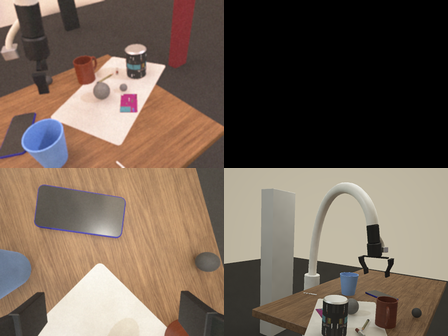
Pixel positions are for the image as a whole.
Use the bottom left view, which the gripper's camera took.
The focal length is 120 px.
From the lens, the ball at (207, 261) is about nineteen centimetres away.
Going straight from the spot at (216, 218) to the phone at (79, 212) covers one hundred thirty centimetres.
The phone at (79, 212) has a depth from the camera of twenty centimetres.
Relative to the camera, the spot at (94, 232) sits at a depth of twenty centimetres.
